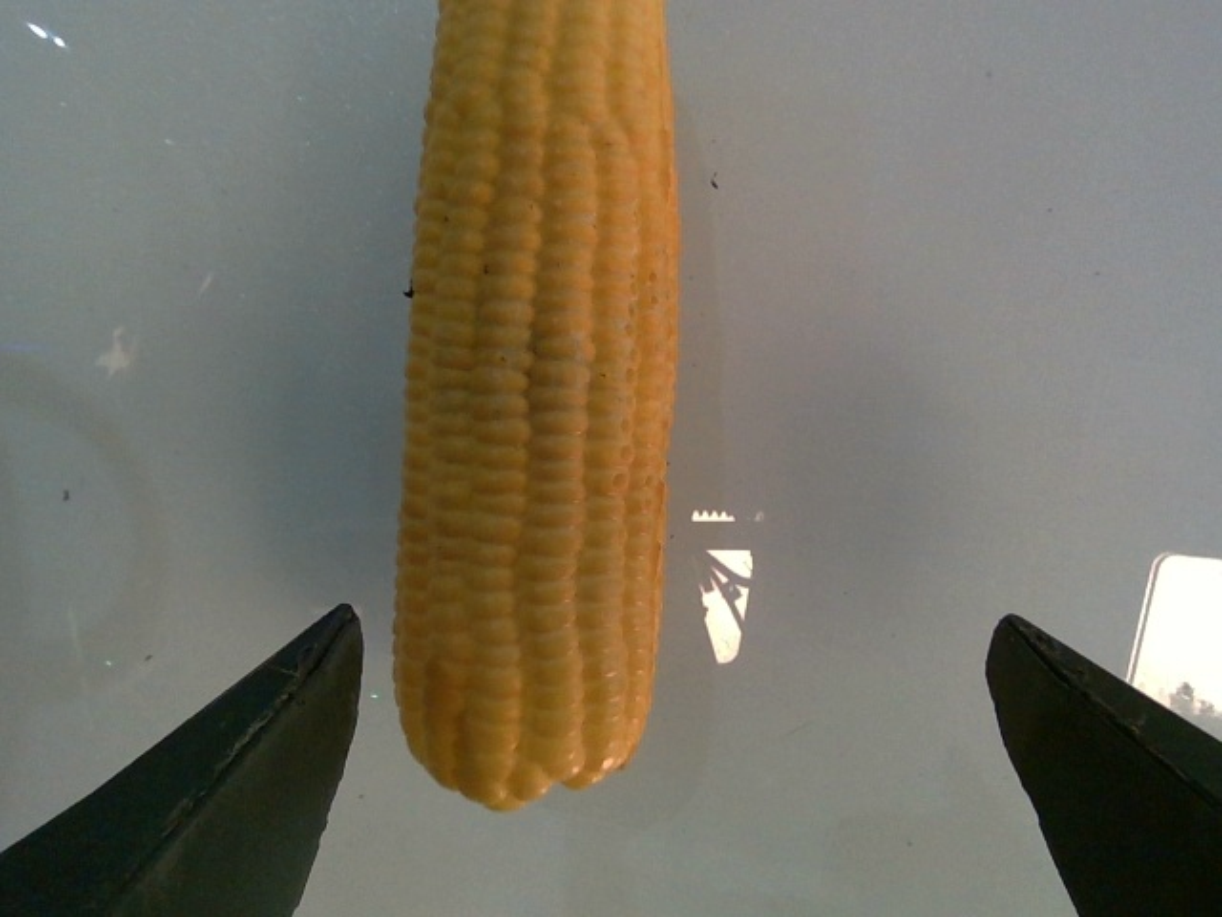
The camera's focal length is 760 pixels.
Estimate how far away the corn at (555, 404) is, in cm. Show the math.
Real span ≈ 4.3 cm
Edge pixels: (407, 397), (672, 410)
Span in pixels = √((672 − 407)² + (410 − 397)²) = 265 px
Depth = focal length × real span ÷ span in pixels = 760 × 4.3 ÷ 265 = 12.3 cm
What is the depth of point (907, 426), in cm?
16.8
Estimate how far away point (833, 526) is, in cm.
17.1
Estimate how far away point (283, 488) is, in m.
0.173
